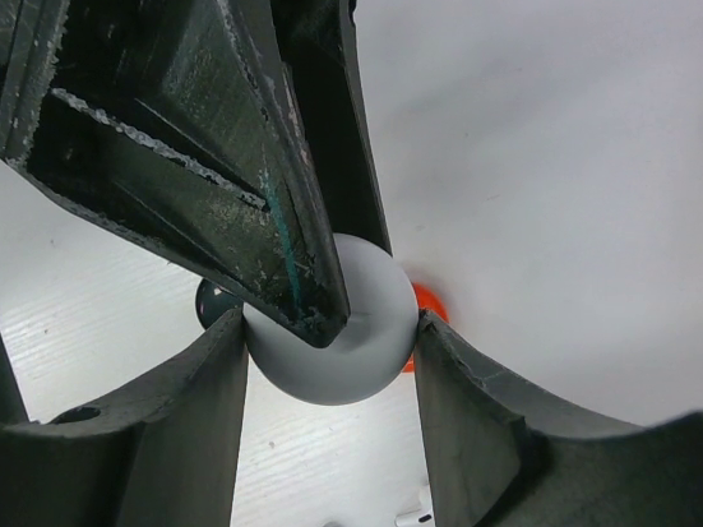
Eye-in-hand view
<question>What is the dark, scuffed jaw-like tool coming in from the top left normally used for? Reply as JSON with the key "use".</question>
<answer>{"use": "gripping and holding objects"}</answer>
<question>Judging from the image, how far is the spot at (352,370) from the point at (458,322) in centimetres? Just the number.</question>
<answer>15.7</answer>
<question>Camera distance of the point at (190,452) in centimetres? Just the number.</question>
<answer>8.6</answer>
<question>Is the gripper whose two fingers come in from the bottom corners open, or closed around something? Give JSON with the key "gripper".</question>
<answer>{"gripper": "closed around something"}</answer>
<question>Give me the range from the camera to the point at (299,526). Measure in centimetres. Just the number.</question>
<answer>28.8</answer>
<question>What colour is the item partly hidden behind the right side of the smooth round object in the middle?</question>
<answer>Bright orange-red</answer>
